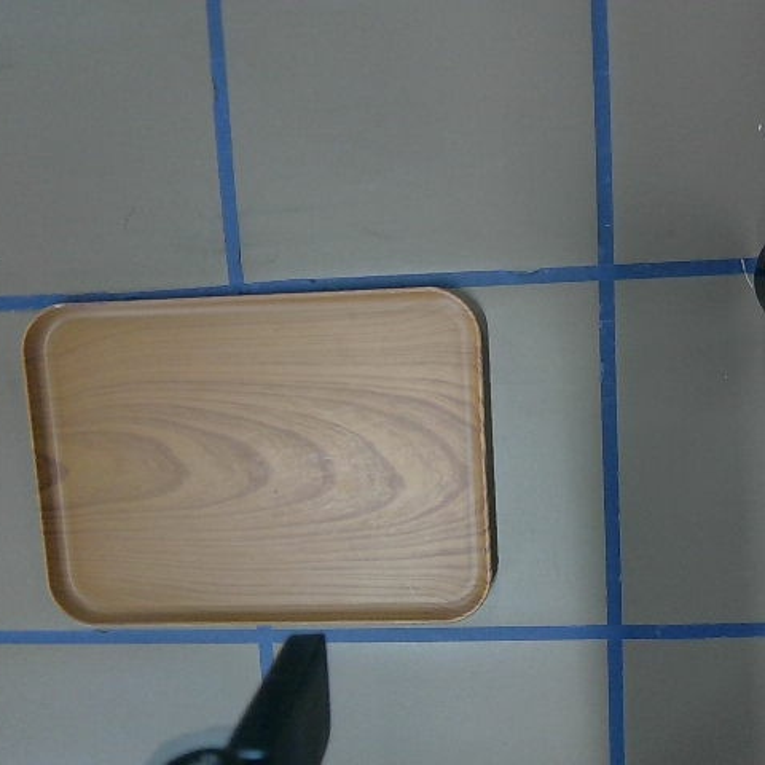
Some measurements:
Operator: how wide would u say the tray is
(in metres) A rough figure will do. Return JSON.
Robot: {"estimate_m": 0.31}
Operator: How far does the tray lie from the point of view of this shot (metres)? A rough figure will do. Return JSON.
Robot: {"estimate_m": 0.50}
